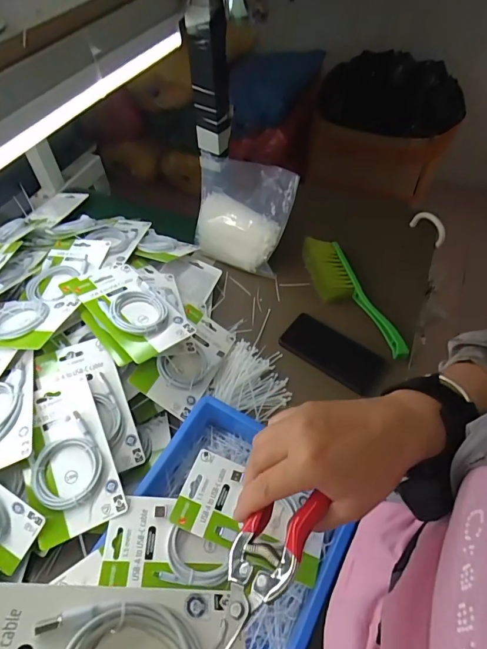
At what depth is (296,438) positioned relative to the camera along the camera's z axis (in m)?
0.27

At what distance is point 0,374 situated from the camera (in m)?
0.51

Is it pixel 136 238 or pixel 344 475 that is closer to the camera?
pixel 344 475

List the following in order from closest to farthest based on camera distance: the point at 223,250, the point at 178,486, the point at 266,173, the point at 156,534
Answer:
the point at 156,534
the point at 178,486
the point at 266,173
the point at 223,250

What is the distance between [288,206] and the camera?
712mm

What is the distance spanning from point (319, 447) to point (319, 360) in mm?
410

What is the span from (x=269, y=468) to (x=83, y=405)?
1.035ft

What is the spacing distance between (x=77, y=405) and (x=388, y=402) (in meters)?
0.38

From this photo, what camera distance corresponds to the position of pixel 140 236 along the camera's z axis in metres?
0.74

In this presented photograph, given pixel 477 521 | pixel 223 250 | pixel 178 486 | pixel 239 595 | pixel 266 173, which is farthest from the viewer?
pixel 223 250

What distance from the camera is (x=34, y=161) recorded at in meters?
0.91

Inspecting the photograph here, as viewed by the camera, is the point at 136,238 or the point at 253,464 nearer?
the point at 253,464

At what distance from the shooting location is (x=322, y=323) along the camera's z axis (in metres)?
0.71

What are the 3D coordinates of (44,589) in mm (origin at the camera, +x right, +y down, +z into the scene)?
(-125, 167, 248)

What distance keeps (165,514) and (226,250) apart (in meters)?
0.48

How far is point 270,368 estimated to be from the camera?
648mm

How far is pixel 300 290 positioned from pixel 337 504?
528 millimetres

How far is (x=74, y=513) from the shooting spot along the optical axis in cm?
45.0

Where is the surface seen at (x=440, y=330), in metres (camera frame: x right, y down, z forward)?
(0.513, 0.015, 1.027)

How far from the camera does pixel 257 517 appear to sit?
274 mm

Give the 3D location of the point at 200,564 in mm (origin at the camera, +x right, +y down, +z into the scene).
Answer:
(-50, 275, 453)

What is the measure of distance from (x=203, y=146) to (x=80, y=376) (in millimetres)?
432

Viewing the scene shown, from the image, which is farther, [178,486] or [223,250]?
[223,250]
